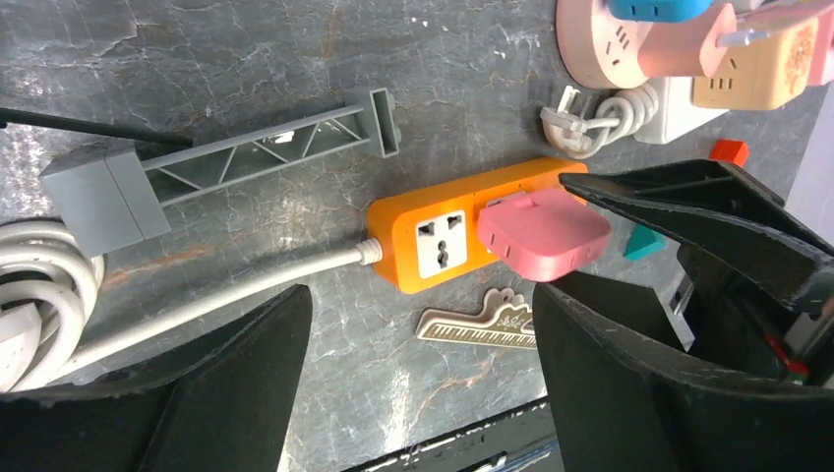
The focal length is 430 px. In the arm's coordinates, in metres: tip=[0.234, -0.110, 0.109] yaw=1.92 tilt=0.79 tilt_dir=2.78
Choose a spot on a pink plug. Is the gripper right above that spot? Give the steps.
Pink plug: at (543, 231)
Where the gripper would land: (315, 223)
Error right in the image ≈ 0.100 m
Error up in the image ≈ -0.003 m
Image right, in the arm's axes = (cos(yaw), sin(yaw)) = (cos(1.92), sin(1.92)) = (-0.342, 0.940)
Image up, in the arm's axes = (-sin(yaw), cos(yaw)) = (-0.940, -0.342)
Move = error right × image right + error up × image up = 0.100 × (-0.342, 0.940) + (-0.003) × (-0.940, -0.342) = (-0.031, 0.095) m
New position = tip + move = (0.234, -0.110) + (-0.031, 0.095) = (0.203, -0.015) m
Length of the move = √((-0.031)² + 0.095²) = 0.100 m
Lined up (within 0.02 m)? 0.100 ≥ 0.02, so no
